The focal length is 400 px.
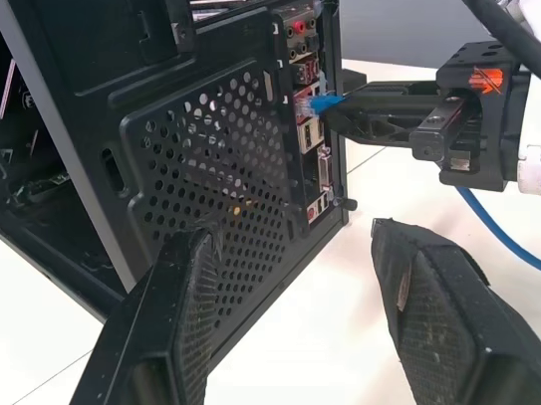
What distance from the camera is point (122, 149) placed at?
0.156 m

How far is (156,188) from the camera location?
0.574 feet

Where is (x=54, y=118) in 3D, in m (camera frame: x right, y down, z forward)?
(-0.076, -0.030, 0.136)

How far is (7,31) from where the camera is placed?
0.397 feet

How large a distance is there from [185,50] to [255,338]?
179mm

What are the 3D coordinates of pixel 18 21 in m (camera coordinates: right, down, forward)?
(-0.077, -0.056, 0.117)

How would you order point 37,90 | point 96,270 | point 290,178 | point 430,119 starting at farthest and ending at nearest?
point 96,270, point 290,178, point 430,119, point 37,90

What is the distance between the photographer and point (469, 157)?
0.577ft

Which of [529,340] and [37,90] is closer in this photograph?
[529,340]

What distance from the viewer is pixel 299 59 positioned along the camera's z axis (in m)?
0.236

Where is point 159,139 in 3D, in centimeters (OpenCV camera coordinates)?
(-4.8, -2.7, 16.8)

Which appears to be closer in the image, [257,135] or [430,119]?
[430,119]

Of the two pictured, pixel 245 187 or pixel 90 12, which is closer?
pixel 90 12

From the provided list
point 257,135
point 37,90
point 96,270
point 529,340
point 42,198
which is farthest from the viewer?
point 42,198

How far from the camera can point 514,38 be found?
4.24 inches

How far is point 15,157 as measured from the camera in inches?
16.56

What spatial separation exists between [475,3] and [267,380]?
20.9cm

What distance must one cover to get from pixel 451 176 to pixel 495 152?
2.5cm

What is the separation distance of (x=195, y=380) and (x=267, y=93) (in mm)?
173

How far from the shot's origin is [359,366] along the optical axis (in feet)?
0.751

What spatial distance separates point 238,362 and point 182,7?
198mm

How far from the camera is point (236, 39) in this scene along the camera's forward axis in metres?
0.190

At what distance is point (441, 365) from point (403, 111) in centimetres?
14.6
